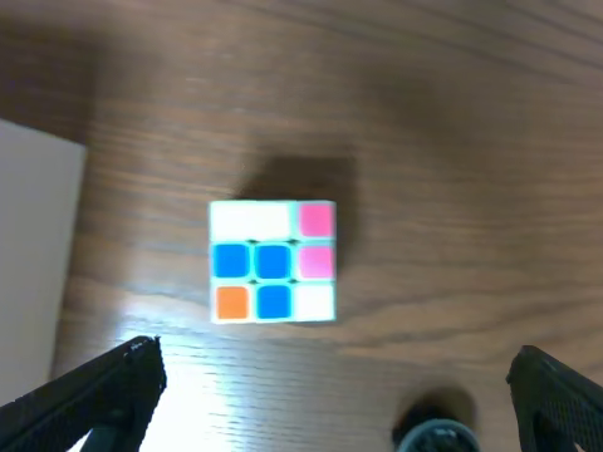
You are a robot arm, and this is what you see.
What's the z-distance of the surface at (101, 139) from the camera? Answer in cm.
23.9 cm.
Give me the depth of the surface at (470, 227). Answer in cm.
24.8 cm.
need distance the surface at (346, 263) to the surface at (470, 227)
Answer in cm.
8.2 cm.
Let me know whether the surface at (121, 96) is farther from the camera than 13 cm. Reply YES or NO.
YES.
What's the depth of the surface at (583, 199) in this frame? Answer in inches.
9.8 in.
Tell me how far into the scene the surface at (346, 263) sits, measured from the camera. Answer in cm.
24.6 cm.
